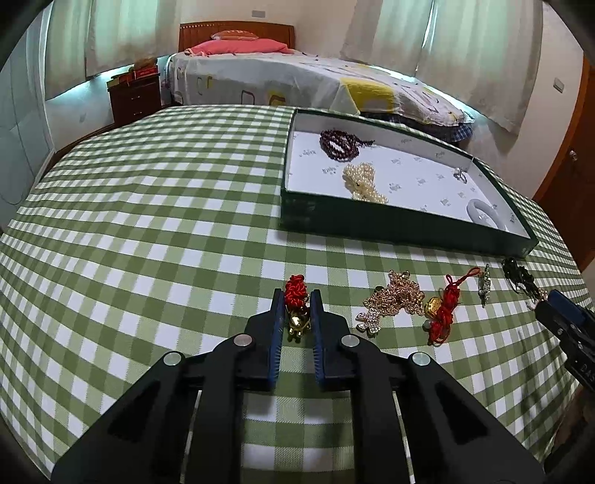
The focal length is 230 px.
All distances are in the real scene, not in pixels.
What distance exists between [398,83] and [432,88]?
2.448 feet

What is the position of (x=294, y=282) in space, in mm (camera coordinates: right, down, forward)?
(-2, 23, 123)

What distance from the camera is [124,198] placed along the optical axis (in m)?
0.178

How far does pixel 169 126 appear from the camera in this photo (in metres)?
0.304

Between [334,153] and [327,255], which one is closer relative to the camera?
[327,255]

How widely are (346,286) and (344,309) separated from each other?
1.7 centimetres

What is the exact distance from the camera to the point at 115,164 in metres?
0.220

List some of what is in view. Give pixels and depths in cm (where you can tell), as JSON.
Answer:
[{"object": "dark bead strand", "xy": [340, 143]}, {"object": "white bangle", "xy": [485, 216]}, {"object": "dark nightstand", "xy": [134, 97], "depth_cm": 122.6}, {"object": "red-corded gold pendant", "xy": [441, 309], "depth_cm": 13.0}, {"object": "bed", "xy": [298, 86], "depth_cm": 52.1}, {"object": "ring", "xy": [460, 174]}]

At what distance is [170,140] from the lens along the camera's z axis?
26.7cm

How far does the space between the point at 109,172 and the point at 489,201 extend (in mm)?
556

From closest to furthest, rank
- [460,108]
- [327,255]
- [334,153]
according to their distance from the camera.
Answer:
[327,255], [334,153], [460,108]

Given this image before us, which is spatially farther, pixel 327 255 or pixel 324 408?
pixel 327 255

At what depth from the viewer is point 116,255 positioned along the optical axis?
5.32 inches

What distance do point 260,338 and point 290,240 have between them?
3.78 inches

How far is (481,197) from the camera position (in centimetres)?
27.5

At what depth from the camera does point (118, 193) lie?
182 mm

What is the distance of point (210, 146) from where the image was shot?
10.10 inches

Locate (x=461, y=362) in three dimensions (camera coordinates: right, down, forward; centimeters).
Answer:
(11.4, 8.5, 11.2)
